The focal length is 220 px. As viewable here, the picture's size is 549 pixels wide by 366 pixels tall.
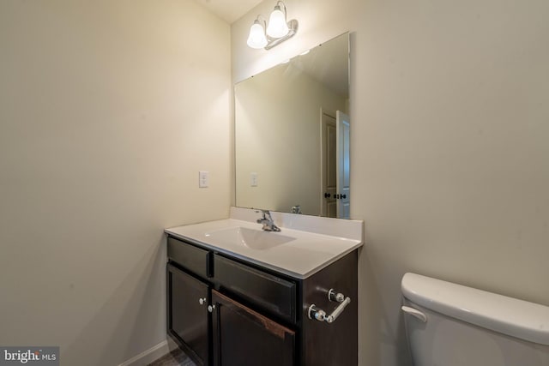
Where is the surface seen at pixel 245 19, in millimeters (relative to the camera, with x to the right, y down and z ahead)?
(-218, -1241, 1699)

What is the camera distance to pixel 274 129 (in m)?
1.61

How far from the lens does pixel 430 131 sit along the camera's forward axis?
0.95m

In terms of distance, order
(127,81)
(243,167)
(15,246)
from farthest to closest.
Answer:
(243,167), (127,81), (15,246)

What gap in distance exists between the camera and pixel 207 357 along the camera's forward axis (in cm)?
113

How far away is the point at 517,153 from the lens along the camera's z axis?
79 cm

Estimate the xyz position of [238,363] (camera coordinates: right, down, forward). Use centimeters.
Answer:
(-15, 78, 98)

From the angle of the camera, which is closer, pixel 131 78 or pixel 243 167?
pixel 131 78

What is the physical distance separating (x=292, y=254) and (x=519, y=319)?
728 mm

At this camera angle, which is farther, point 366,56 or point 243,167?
point 243,167

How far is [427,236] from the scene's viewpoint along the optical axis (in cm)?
97

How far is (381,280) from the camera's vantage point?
1.09 metres

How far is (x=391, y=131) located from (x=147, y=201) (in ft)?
4.60

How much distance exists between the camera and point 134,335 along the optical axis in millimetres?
1312

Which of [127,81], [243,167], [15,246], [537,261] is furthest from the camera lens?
[243,167]

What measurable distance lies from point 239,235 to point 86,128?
1.03 meters

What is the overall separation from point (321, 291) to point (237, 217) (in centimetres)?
104

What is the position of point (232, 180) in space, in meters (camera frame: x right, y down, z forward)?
(-0.34, -0.02, 1.83)

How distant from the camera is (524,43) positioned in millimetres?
772

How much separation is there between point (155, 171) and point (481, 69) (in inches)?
64.9

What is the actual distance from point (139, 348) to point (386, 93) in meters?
1.96

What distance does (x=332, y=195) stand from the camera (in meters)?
1.27

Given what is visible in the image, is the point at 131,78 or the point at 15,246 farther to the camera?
the point at 131,78
